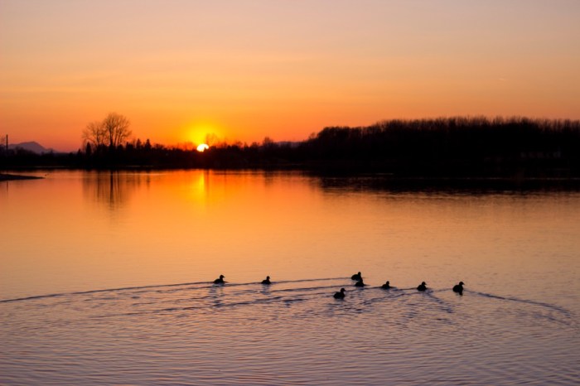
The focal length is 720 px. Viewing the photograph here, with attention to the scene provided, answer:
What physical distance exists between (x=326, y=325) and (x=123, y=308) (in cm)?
449

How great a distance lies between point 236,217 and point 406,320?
71.8ft

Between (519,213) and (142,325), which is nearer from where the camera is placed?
(142,325)

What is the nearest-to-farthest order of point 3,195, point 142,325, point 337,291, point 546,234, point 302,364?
point 302,364, point 142,325, point 337,291, point 546,234, point 3,195

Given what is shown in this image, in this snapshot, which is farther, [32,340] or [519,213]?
[519,213]

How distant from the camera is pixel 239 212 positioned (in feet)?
127

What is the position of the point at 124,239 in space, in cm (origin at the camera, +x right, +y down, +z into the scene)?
(-617, 175, 2708)

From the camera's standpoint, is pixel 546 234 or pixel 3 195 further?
pixel 3 195

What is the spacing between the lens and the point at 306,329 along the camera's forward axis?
45.9 ft

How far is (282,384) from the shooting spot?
10883 millimetres

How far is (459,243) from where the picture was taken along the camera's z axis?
26500mm

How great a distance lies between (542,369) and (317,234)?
1758 cm

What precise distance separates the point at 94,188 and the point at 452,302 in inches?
1972

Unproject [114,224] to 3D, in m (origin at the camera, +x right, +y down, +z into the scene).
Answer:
(-7.92, 1.40, 32.75)

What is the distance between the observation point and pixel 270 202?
4562 cm

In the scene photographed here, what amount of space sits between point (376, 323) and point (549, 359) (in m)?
3.47

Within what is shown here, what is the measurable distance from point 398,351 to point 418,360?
58cm

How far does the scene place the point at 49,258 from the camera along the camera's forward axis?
883 inches

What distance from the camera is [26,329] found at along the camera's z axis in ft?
45.0

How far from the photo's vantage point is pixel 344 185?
66.5 meters

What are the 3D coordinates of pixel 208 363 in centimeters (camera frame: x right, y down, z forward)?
(-134, 280, 1193)

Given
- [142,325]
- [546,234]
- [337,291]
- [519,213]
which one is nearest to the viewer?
[142,325]

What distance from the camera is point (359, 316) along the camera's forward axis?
15.0 metres
